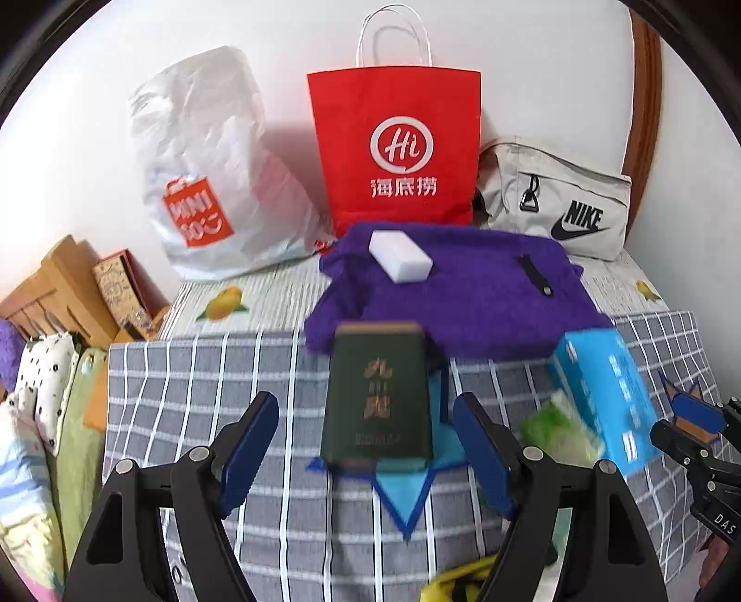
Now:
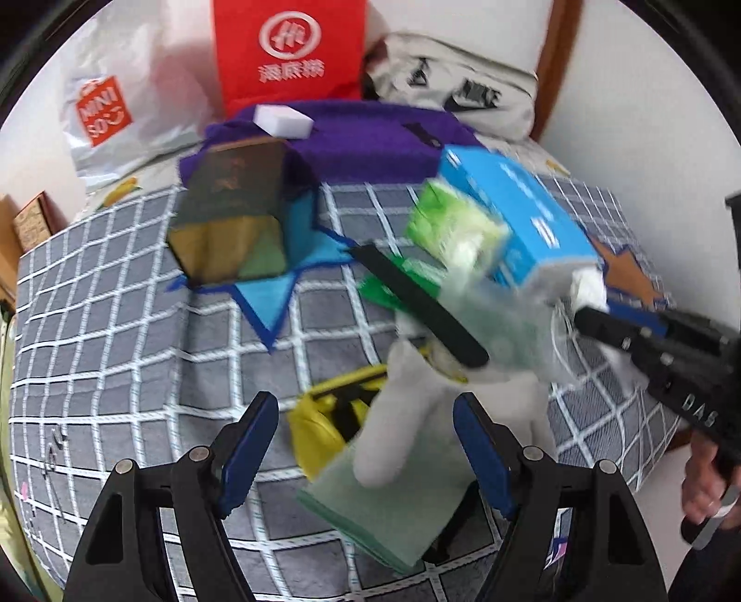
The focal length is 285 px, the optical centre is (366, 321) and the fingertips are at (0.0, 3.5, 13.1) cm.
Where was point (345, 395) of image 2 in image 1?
[462, 582]
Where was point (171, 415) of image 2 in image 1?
[324, 583]
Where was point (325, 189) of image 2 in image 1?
[453, 371]
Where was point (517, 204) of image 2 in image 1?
[616, 416]
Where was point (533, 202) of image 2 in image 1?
[629, 406]
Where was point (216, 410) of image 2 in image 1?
[360, 576]
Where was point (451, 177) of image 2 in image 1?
[566, 369]
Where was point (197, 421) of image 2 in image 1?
[347, 588]
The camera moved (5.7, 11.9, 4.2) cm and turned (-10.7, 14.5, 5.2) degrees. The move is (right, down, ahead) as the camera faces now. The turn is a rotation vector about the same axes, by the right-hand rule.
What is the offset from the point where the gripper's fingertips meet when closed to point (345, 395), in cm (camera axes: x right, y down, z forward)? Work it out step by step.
In image 1: (462, 582)
Lens distortion: too large to triangulate
Depth by eye ≈ 13.9 cm
Right of the camera = (x − centre x) × depth / focal length = (345 − 366) × 13.9 / 285 = -1.0 cm
Down from the camera = (y − centre y) × depth / focal length = (395 − 321) × 13.9 / 285 = 3.6 cm
From the fingertips = (right, down, depth) − fingertips = (-1.0, 3.6, 13.9) − (0.0, 3.5, 13.1) = (-1.0, 0.1, 0.8) cm
Would closing now pinch that exact spot? maybe
